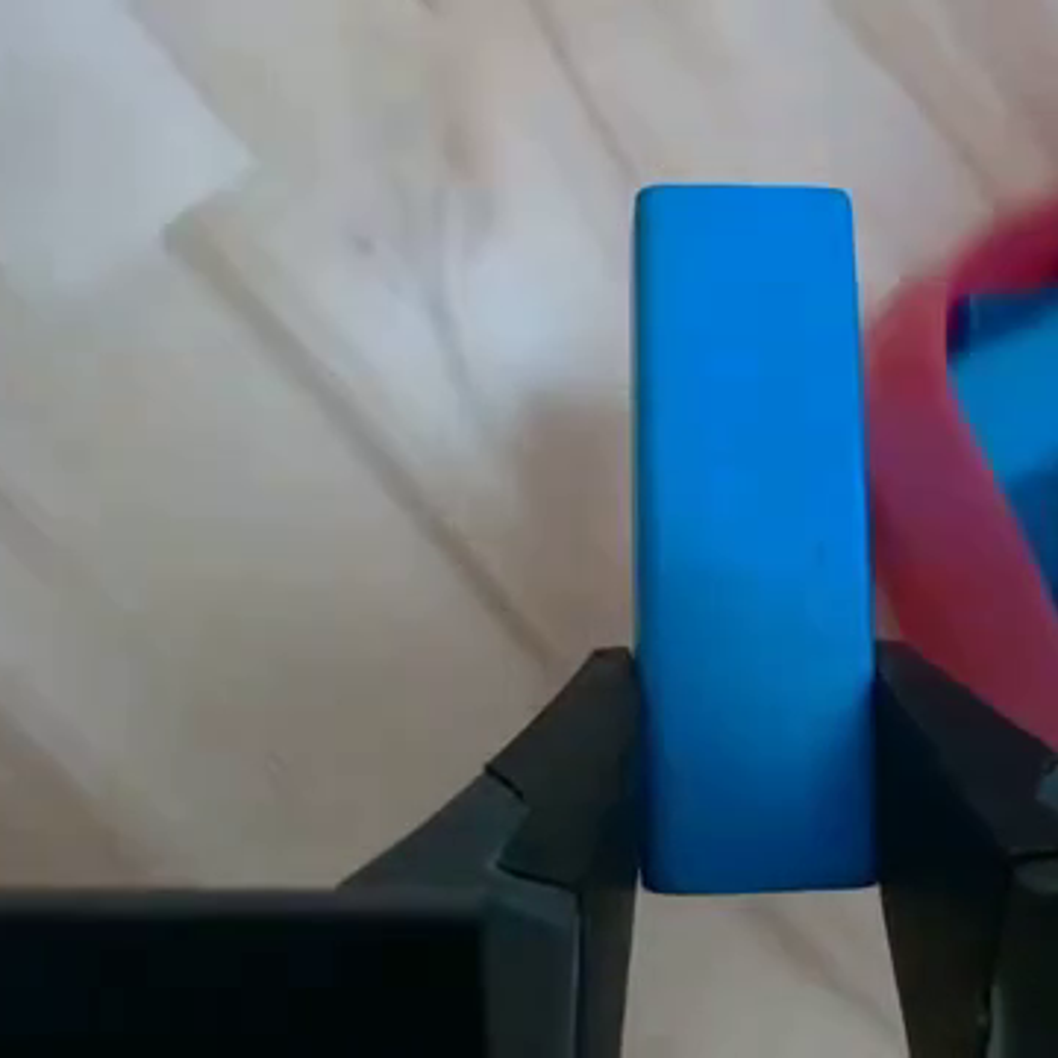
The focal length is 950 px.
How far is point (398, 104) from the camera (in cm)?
17.5
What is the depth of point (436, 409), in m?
0.177
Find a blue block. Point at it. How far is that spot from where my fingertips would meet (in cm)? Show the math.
Where the fingertips would meet: pixel (732, 697), depth ≈ 10.9 cm
Blue block: pixel (750, 427), depth ≈ 9.4 cm
Forward = object depth - fingertip depth = 9.4 - 10.9 = -1.5 cm
Right of the fingertips ≈ 0.0 cm
Down from the fingertips ≈ -2.9 cm
Straight-line distance = sqrt(forward^2 + right^2 + down^2) = sqrt((-1.5)^2 + 0.0^2 + (-2.9)^2) = 3.3 cm
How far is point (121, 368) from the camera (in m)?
0.165
